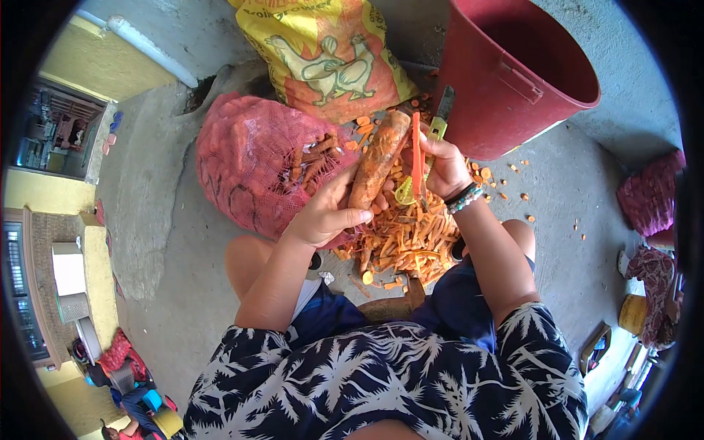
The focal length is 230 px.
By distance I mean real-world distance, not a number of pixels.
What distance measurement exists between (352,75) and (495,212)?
2.274 feet

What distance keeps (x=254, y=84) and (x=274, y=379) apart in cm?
120.2

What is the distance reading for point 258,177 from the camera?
63.3cm

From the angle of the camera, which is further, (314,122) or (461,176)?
(314,122)

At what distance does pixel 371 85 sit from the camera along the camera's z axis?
2.033ft

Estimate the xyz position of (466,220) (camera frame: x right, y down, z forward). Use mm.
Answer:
(164, -4, 285)

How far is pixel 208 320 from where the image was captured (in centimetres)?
94.7

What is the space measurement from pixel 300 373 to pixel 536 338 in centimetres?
26.2

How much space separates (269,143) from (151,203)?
1.04 m

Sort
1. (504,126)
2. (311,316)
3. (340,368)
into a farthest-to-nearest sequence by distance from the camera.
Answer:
1. (504,126)
2. (311,316)
3. (340,368)

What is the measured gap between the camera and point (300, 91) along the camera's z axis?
0.61m

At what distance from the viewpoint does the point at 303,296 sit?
39.9 cm

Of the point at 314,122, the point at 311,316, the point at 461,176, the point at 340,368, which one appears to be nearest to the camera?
the point at 340,368

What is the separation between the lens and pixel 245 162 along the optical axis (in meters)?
0.61

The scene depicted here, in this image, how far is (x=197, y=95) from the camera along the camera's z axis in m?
1.12

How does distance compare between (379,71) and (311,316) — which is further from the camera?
(379,71)

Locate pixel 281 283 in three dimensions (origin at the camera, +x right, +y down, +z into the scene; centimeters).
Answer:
(-9.1, 8.0, 28.6)

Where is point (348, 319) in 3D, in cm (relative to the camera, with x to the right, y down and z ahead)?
(-0.1, 19.2, 42.3)

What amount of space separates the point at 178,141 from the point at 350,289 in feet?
4.14

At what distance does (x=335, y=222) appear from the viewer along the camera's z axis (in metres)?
0.25

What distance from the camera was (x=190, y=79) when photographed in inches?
37.52

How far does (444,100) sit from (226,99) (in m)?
0.83

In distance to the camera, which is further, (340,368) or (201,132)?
(201,132)
